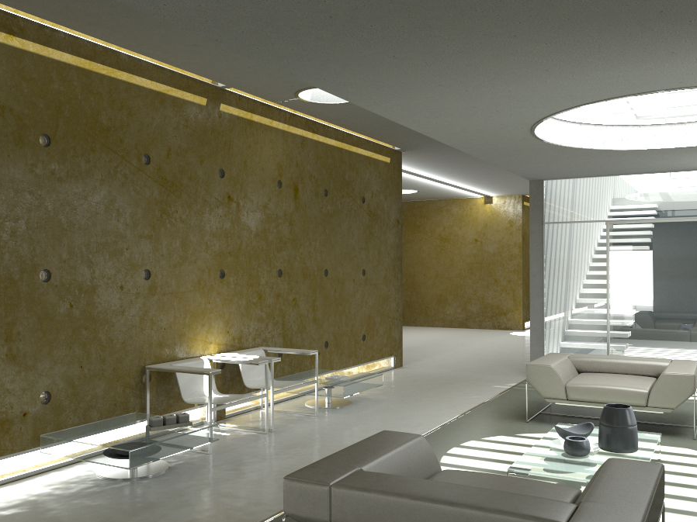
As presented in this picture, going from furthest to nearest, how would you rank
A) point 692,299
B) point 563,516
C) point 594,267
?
point 594,267, point 692,299, point 563,516

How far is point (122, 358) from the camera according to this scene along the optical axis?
5732 millimetres

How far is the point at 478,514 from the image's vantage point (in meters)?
2.60

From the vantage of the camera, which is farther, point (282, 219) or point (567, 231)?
point (567, 231)

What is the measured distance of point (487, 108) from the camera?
5205 millimetres

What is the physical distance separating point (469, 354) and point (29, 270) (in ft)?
27.8

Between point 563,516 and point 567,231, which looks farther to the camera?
point 567,231

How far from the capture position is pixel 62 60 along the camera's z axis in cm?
526

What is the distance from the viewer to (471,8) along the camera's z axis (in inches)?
126

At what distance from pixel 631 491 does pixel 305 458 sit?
310 centimetres

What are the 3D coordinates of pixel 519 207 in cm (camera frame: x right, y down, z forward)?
(415, -130, 1664)

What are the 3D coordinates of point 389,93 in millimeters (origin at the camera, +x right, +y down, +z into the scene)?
(281, -1154, 4745)

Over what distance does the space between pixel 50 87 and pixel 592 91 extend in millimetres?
3917

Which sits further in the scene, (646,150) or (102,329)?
(646,150)

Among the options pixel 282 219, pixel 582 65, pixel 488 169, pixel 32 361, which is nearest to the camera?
pixel 582 65

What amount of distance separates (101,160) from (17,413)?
2.03 m

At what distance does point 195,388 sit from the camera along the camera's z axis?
20.0ft

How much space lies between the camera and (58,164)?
522 centimetres

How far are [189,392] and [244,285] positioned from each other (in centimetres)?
147

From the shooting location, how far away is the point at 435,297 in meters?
17.7

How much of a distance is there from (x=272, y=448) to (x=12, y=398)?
2020mm

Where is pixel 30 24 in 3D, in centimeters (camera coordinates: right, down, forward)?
(-230, -171, 503)

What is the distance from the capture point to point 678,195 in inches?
334
